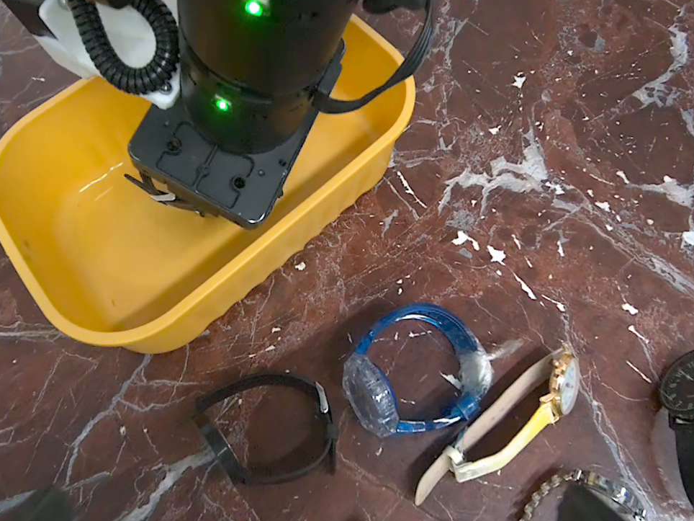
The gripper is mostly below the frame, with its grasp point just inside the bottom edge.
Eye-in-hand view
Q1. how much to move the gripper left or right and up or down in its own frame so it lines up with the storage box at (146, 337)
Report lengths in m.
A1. Go 0.082 m left and 0.057 m down.

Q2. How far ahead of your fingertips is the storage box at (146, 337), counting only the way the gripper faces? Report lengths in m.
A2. About 0.126 m.

